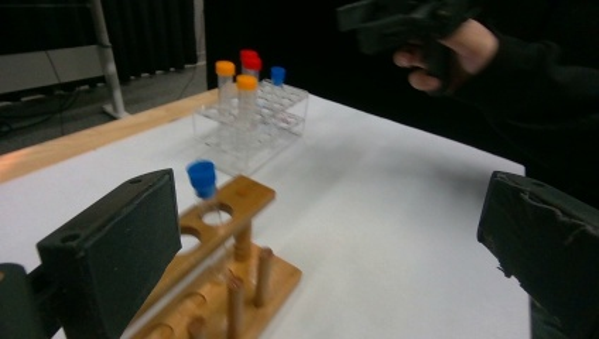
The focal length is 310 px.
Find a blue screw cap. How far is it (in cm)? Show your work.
Location: (201, 168)
Edge pixels: (198, 162), (210, 197)
Apparent size = √((210 − 198)² + (197 − 162)²) = 37 px
Actual size ≈ 2.2 cm
Distance from the camera = focal length × actual size / apparent size = 310 × 2.2 / 37 = 18.4 cm
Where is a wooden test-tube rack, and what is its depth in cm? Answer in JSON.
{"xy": [194, 318], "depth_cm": 21.4}
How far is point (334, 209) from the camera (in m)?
0.353
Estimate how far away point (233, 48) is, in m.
1.387
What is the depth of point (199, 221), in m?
0.195
